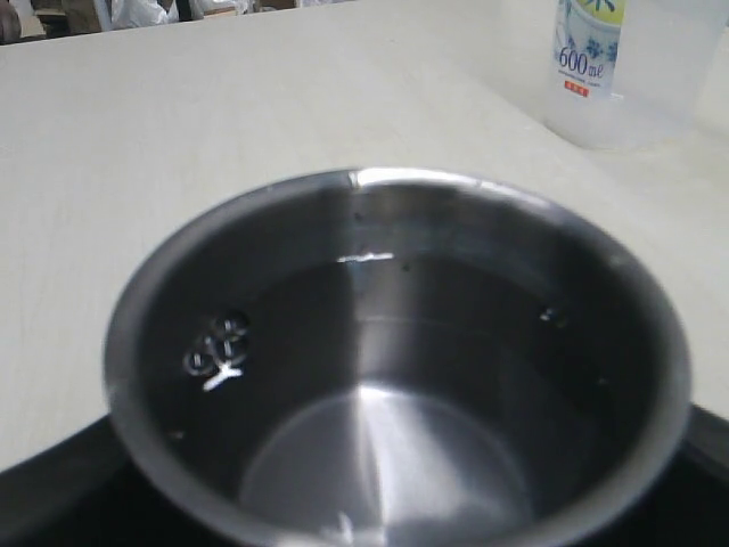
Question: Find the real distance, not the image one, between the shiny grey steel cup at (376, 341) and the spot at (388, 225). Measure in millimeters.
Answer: 31mm

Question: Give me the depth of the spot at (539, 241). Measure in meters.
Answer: 0.115m

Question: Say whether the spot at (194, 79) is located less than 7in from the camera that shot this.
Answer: No

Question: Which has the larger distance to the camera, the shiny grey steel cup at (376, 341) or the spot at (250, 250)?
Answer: The shiny grey steel cup at (376, 341)

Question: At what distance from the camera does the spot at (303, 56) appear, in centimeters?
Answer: 40.7cm

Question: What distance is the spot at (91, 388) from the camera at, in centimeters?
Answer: 17.0cm

